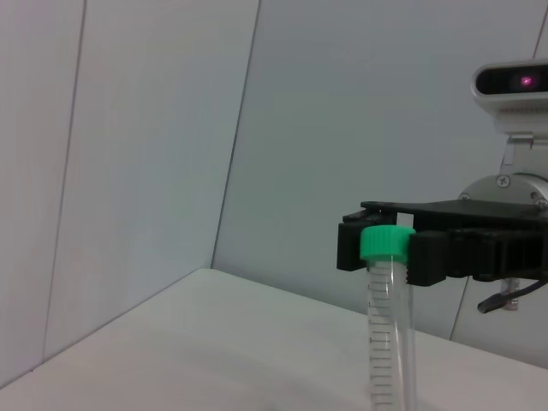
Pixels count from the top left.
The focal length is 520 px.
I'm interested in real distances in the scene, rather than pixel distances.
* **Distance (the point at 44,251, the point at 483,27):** 0.624 m
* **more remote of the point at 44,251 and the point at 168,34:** the point at 168,34
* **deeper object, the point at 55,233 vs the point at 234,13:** the point at 234,13
